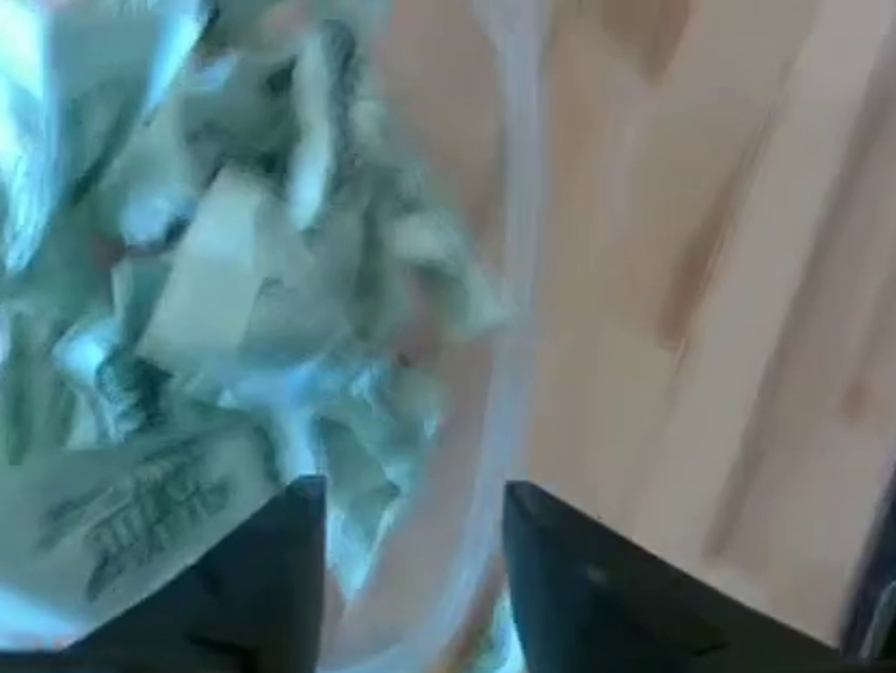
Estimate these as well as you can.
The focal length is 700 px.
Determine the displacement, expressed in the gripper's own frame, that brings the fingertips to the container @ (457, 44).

The gripper should go 1.3 centimeters to the right, 7.8 centimeters up and 9.4 centimeters forward.

